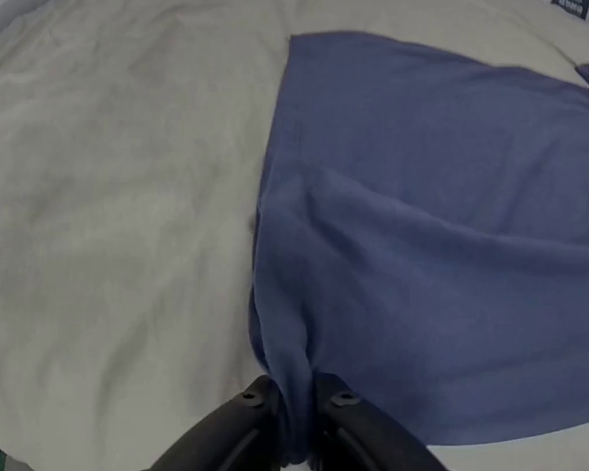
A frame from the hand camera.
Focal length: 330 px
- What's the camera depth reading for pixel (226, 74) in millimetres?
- about 268 mm
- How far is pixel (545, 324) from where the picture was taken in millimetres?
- about 135 mm
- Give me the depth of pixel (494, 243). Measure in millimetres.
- about 154 mm
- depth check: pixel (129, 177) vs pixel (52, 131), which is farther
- pixel (52, 131)
